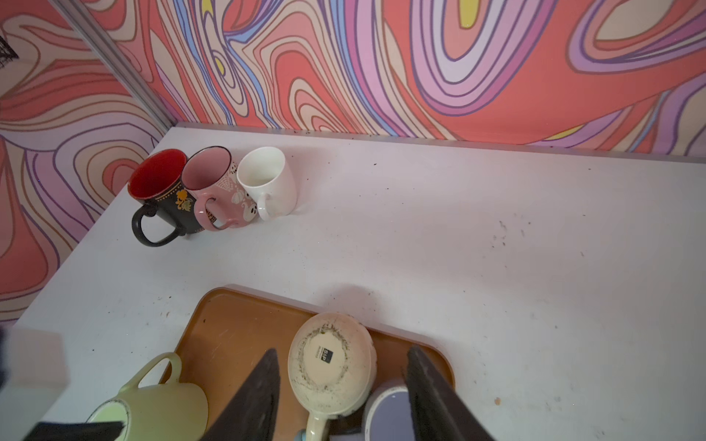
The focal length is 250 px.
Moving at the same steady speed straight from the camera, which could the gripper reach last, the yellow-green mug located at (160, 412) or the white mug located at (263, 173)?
the white mug

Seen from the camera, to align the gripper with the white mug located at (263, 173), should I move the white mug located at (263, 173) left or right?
right

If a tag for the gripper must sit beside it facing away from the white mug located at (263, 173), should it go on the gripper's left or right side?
right

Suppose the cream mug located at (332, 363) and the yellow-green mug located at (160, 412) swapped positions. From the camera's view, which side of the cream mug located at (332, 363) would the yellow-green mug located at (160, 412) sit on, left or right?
right

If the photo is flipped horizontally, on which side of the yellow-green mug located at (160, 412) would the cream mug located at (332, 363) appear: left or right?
left

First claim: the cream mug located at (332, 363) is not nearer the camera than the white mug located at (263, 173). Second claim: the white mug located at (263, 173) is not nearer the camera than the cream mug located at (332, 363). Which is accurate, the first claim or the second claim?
the second claim

